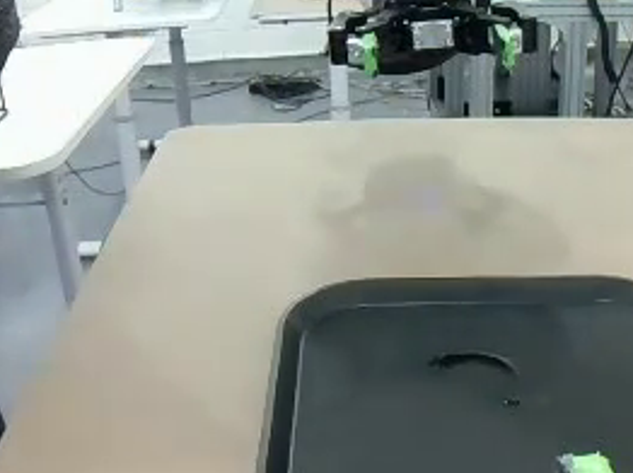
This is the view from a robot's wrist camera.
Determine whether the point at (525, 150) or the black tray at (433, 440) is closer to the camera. black tray at (433, 440)
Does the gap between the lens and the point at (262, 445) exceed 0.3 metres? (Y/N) Y
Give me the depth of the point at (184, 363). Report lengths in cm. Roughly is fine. 53
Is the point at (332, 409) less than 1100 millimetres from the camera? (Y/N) Y
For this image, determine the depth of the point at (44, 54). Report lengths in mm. 1268
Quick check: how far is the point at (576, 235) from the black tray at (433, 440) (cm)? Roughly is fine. 27
